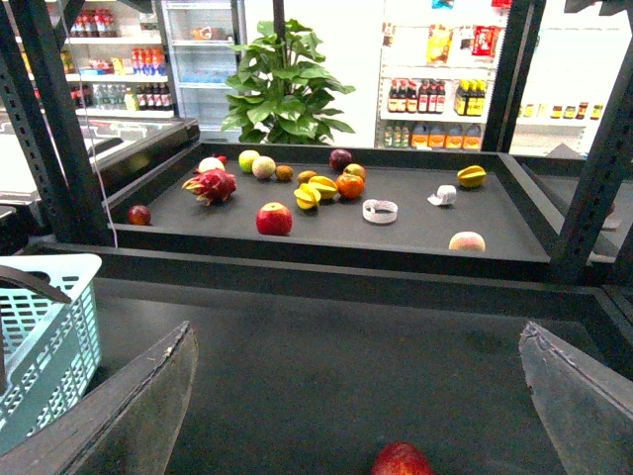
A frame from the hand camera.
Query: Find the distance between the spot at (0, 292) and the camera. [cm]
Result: 55.5 centimeters.
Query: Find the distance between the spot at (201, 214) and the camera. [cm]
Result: 110.8 centimeters.
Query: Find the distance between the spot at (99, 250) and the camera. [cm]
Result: 84.1 centimeters.
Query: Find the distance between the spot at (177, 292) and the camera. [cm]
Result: 81.6 centimeters.
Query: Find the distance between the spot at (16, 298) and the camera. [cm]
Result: 57.5 centimeters.
